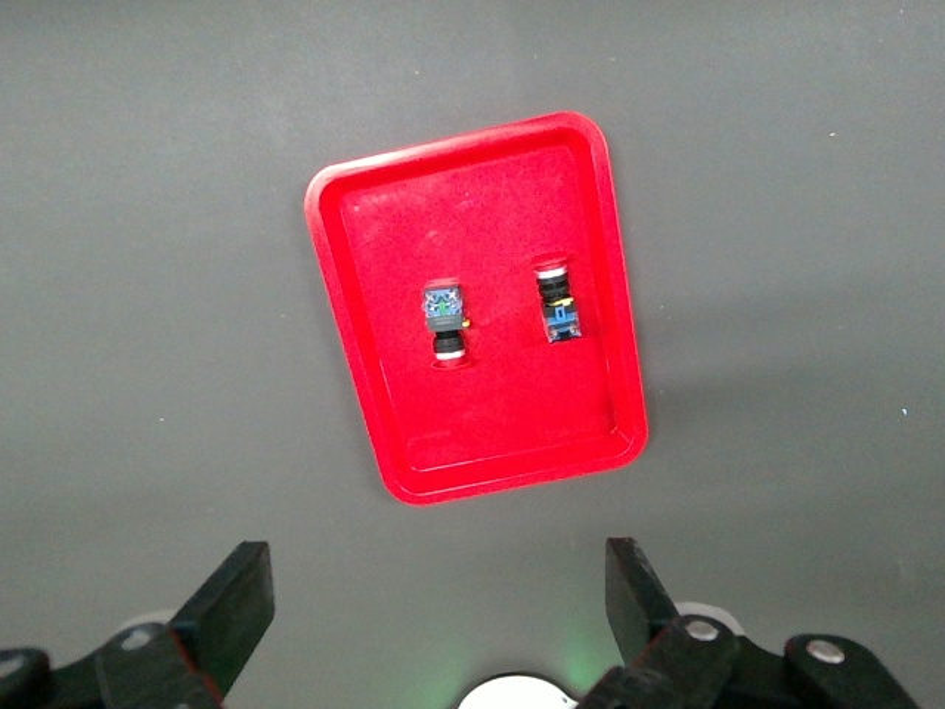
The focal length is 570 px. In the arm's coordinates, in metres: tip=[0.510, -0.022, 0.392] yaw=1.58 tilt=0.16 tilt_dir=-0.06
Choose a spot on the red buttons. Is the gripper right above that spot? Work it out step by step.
Red buttons: at (445, 324)
Going straight down, the gripper lands at: (470, 322)
Gap right in the picture ~ -0.022 m
Gap up in the picture ~ 0.005 m
Picture right, in the arm's axes = (cos(yaw), sin(yaw)) = (cos(1.58), sin(1.58)) = (-0.009, 1.000)
Picture up, in the arm's axes = (-sin(yaw), cos(yaw)) = (-1.000, -0.009)
Move = gap right * picture right + gap up * picture up = -0.022 * (-0.009, 1.000) + 0.005 * (-1.000, -0.009) = (-0.005, -0.022) m
Target = tip + move = (0.510, -0.022) + (-0.005, -0.022) = (0.505, -0.044) m
Length of the move = sqrt((-0.005)**2 + (-0.022)**2) = 0.023 m
Lined up (within 0.02 m)? 0.023 >= 0.02, so no
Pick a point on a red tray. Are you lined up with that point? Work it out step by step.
Red tray: at (488, 430)
Going straight down, the gripper lands at: (470, 322)
Gap right in the picture ~ 0.015 m
Gap up in the picture ~ -0.112 m
Picture right, in the arm's axes = (cos(yaw), sin(yaw)) = (cos(1.58), sin(1.58)) = (-0.009, 1.000)
Picture up, in the arm's axes = (-sin(yaw), cos(yaw)) = (-1.000, -0.009)
Move = gap right * picture right + gap up * picture up = 0.015 * (-0.009, 1.000) + (-0.112) * (-1.000, -0.009) = (0.112, 0.016) m
Target = tip + move = (0.510, -0.022) + (0.112, 0.016) = (0.622, -0.006) m
Length of the move = sqrt(0.112**2 + 0.016**2) = 0.113 m
Lined up (within 0.02 m)? 0.113 >= 0.02, so no
